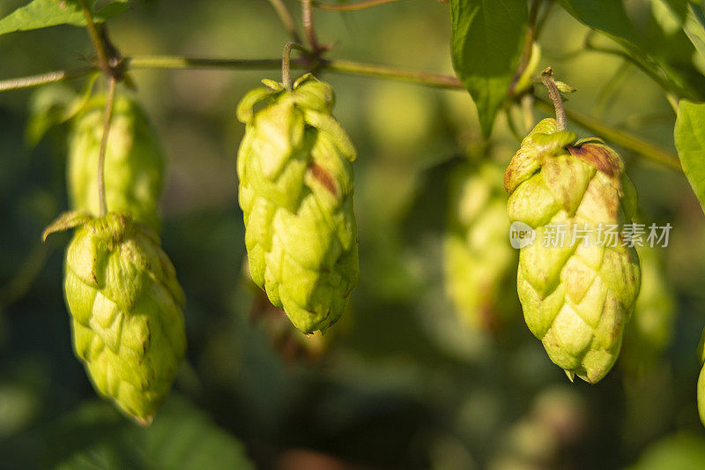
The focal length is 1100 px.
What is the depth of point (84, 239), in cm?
18.4
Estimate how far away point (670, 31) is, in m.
0.190
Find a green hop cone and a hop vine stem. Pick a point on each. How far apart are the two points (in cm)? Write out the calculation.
Green hop cone: pixel (583, 262), depth ≈ 16.2 cm
Hop vine stem: pixel (105, 145), depth ≈ 19.7 cm
Difference in the image plane ≈ 8.1 cm
Depth difference = 19.7 - 16.2 = 3.5 cm
Total distance = √(difference in the image plane² + depth difference²) = √(8.1² + 3.5²) = 8.8 cm
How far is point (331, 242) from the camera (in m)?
0.162
